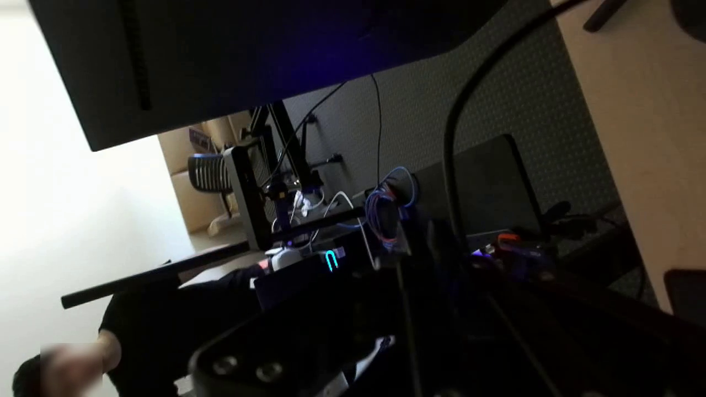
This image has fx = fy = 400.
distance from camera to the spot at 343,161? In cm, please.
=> 268.9 centimetres
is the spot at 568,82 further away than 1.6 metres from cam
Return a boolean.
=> False
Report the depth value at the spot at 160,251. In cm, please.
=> 265.8 centimetres
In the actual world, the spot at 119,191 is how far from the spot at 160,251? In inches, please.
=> 18.2 inches
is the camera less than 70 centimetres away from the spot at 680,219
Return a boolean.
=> True
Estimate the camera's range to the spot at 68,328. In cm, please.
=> 222.1 centimetres
